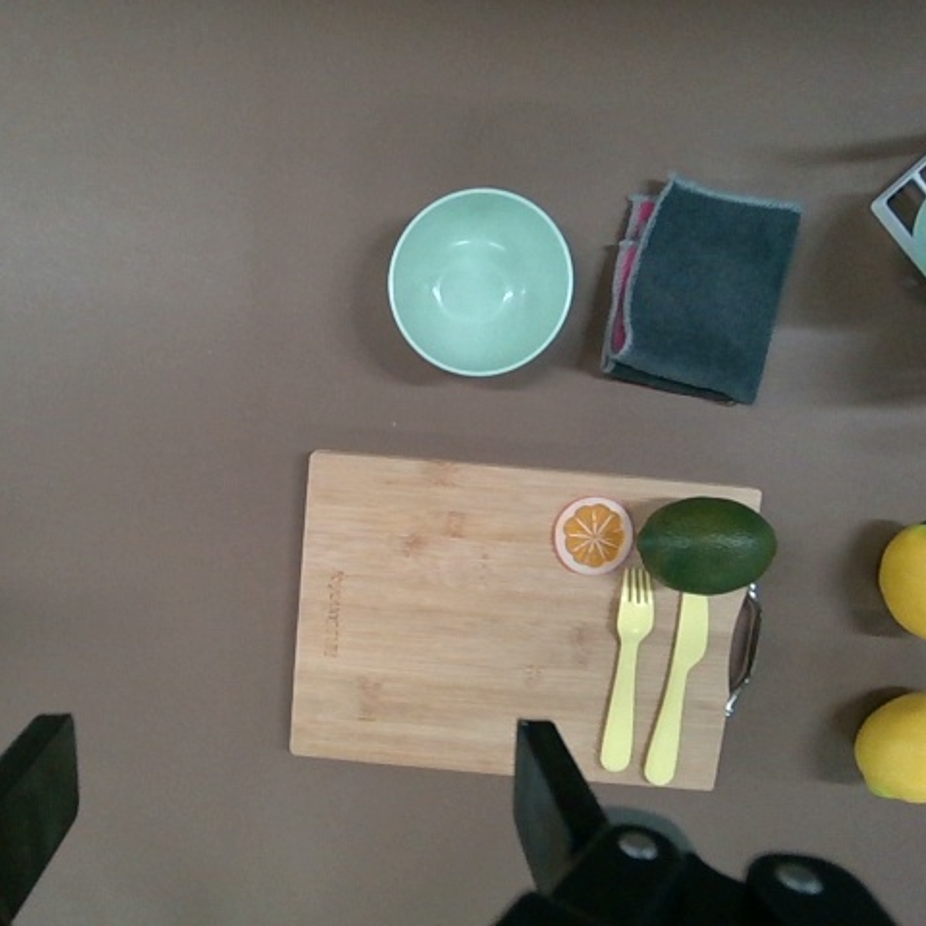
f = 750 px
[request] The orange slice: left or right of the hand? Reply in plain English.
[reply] I'd say right.
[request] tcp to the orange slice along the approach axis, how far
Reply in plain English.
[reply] The orange slice is 37.8 cm ahead.
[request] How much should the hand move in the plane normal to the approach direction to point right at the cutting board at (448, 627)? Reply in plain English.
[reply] Move 8.7 cm right and 10.8 cm down.
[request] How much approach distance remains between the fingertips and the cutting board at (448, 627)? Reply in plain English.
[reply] 38.8 cm in the pointing direction.
